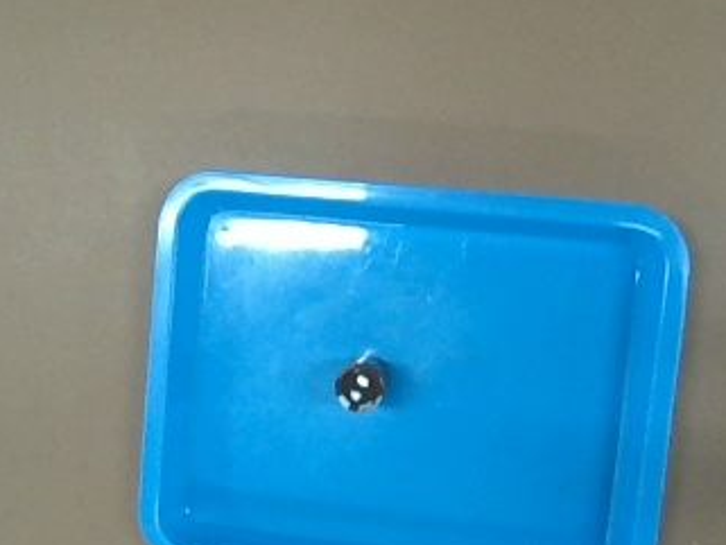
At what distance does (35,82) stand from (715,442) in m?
0.515

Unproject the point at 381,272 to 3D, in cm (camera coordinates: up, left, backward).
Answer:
(-0.1, -1.2, -58.1)

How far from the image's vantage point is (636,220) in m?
0.533

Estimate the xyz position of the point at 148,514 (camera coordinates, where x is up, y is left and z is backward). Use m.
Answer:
(-0.163, 0.144, -0.579)

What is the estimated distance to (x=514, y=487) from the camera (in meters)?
0.574

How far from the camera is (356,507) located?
0.587 metres

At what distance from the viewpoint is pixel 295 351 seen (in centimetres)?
58.9

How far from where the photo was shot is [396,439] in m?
0.583

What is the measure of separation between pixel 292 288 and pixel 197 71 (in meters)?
0.159

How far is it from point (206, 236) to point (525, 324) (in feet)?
0.722

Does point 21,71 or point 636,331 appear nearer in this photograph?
point 636,331

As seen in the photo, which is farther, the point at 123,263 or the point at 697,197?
the point at 123,263

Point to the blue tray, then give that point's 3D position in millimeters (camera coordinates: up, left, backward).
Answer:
(399, 498), at (-152, -24, -583)

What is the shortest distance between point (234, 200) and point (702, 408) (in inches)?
13.02

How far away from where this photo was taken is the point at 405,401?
581 mm

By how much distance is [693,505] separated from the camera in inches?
22.11

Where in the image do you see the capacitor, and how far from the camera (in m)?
(360, 383), 0.537 m

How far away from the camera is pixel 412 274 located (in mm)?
579
